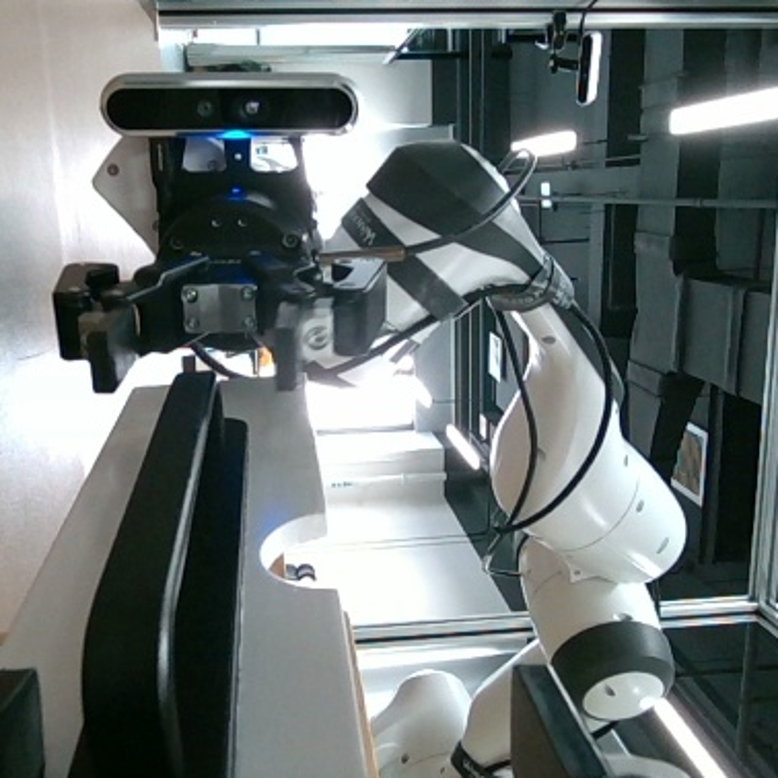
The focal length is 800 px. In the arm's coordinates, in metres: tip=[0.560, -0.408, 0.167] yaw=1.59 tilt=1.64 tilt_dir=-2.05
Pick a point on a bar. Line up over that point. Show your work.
Bar: pixel (169, 661)
Where the gripper would land: (227, 687)
Offset right in the picture ~ 0.012 m (measured parallel to the ground, though from here the point appears left of the landing spot)
Offset up in the picture ~ -0.025 m (measured parallel to the ground, though from here the point appears above the landing spot)
Picture right, in the arm's axes = (cos(yaw), sin(yaw)) = (cos(1.59), sin(1.59)) = (-0.019, 1.000)
Picture up, in the arm's axes = (-sin(yaw), cos(yaw)) = (-1.000, -0.019)
Move = offset right * picture right + offset up * picture up = 0.012 * (-0.019, 1.000) + (-0.025) * (-1.000, -0.019) = (0.025, 0.012) m
Target = tip + move = (0.560, -0.408) + (0.025, 0.012) = (0.585, -0.396) m
Length of the move = sqrt(0.025**2 + 0.012**2) = 0.028 m
Already lined up (within 0.02 m)? 0.028 >= 0.02, so no
